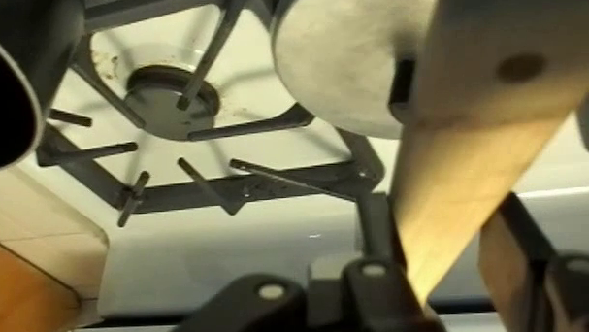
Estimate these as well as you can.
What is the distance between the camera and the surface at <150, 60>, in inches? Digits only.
19.8
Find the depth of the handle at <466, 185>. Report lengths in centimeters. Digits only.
14.2
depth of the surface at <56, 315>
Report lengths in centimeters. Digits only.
83.3
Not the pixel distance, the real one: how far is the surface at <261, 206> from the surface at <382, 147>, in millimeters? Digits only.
138
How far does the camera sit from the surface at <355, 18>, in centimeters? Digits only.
38.7
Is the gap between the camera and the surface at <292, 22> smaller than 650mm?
Yes.
